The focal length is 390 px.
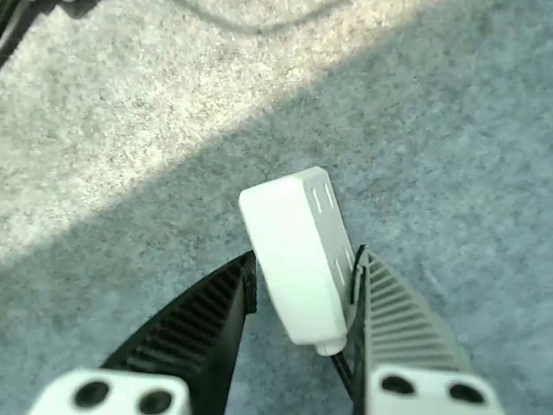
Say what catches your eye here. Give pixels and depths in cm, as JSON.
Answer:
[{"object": "white outlet block", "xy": [298, 252], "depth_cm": 11.2}]

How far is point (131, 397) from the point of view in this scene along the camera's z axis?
0.231ft

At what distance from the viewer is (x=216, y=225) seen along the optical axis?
0.139 m

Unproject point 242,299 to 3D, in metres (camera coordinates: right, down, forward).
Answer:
(-0.010, 0.027, 0.118)

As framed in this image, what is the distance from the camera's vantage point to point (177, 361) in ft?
0.279

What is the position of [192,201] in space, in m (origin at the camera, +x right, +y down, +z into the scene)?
(-0.030, -0.003, 0.139)

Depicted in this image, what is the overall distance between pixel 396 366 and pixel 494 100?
93 mm

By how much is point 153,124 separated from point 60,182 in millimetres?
42

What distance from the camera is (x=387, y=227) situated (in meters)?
0.133

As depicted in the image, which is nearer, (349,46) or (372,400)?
(372,400)

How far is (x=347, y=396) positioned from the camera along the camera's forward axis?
0.142m

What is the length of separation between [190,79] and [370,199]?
7.4 cm

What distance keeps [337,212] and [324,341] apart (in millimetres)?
41

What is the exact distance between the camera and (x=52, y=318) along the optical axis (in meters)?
0.151

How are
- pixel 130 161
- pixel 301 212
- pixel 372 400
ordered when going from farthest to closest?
pixel 130 161 > pixel 301 212 > pixel 372 400

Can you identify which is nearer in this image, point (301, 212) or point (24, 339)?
point (301, 212)

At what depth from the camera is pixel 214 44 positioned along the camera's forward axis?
5.19 inches

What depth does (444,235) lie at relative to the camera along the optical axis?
0.131m
